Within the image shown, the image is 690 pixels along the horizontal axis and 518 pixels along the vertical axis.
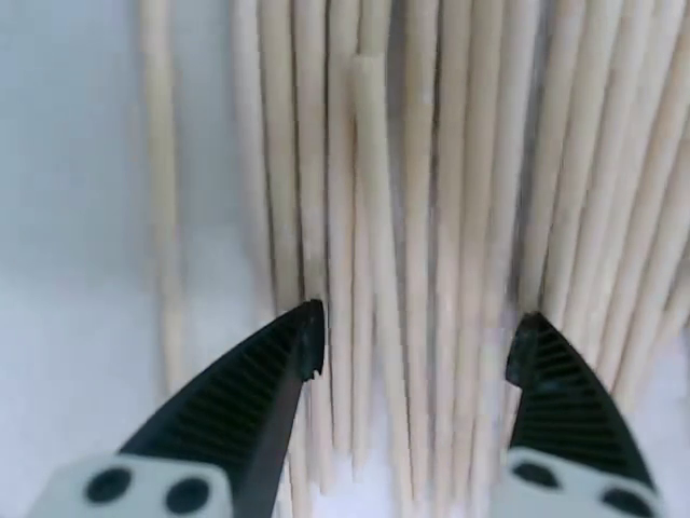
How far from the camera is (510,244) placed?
0.127 metres

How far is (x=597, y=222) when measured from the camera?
12.0 cm

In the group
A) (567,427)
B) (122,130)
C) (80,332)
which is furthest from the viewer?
(80,332)

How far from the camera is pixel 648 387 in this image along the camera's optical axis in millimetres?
145

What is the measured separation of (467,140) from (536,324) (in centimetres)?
4.7

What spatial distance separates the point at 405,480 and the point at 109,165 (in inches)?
5.26

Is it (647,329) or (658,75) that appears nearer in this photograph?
(658,75)

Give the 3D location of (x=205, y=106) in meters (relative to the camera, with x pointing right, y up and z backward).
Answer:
(-0.031, 0.033, -0.112)

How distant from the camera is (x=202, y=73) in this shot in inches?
4.29

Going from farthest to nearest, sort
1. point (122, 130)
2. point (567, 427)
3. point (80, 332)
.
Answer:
point (80, 332), point (122, 130), point (567, 427)

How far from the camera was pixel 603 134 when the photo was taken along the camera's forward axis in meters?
0.110

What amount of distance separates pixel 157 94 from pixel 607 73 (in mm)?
97

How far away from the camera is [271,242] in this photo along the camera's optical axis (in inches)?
5.11

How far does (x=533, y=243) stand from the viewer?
0.125 meters

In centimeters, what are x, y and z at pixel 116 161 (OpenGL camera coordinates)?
(-5.4, 2.2, -11.9)

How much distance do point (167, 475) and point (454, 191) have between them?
0.281 ft

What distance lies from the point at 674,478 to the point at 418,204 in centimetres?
13.4

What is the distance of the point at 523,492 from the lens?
72mm

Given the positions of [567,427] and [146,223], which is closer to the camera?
[567,427]

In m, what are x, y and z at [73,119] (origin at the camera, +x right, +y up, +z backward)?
(-0.062, 0.031, -0.114)

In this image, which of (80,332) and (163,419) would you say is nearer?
(163,419)

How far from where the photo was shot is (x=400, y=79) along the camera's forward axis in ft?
0.349

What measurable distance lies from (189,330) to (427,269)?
7.1cm
